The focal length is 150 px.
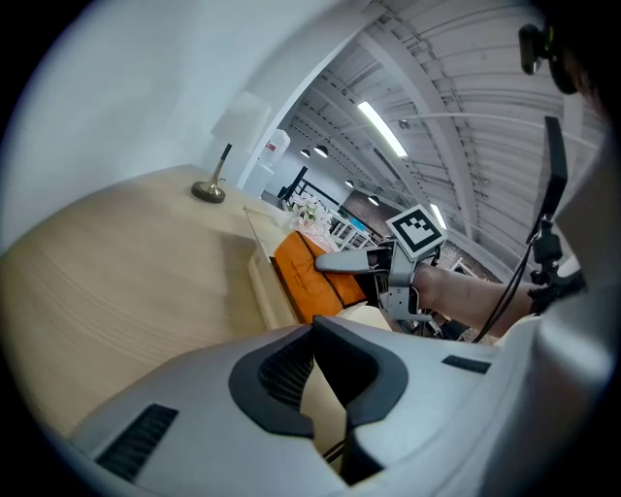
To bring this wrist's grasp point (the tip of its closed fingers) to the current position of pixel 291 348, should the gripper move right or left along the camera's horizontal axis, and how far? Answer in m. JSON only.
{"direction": "left", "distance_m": 0.020}

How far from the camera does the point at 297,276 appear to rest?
219 millimetres

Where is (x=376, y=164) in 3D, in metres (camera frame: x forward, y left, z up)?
(4.082, -2.061, 2.662)

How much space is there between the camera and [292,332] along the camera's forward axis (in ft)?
0.29

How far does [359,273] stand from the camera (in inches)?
7.80

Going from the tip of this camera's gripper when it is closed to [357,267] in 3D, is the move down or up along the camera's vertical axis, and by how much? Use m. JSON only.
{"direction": "up", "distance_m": 0.027}

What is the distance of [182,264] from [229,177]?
0.97 meters

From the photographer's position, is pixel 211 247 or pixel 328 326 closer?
pixel 328 326

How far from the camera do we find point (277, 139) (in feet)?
4.66

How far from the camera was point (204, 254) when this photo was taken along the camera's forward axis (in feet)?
0.91

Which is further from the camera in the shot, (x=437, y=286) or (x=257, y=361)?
(x=437, y=286)

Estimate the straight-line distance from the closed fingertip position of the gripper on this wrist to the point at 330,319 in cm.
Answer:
1.5

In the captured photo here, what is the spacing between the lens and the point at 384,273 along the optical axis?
19.1 cm

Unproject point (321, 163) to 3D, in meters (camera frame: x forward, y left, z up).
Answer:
(5.077, -0.358, 3.189)

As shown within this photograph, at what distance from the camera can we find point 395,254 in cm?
17.4

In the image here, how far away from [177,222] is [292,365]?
1.322 ft

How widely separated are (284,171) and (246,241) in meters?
5.42

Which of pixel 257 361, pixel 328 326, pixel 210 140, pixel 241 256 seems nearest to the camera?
pixel 257 361

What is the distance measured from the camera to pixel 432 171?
2.64 meters

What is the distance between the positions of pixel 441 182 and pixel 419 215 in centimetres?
420.9

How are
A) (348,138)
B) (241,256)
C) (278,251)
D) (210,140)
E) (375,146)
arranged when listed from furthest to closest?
(348,138), (375,146), (210,140), (241,256), (278,251)

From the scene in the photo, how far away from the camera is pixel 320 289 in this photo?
0.20m

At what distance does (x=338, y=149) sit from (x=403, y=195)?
2831 mm

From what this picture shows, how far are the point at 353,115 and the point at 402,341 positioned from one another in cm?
398.6

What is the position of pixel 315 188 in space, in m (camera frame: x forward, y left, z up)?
(3.431, -0.090, 1.448)

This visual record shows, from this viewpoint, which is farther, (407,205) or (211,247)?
(407,205)

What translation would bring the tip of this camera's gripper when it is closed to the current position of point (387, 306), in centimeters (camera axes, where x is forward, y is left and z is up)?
(7.1, -9.6, -2.7)
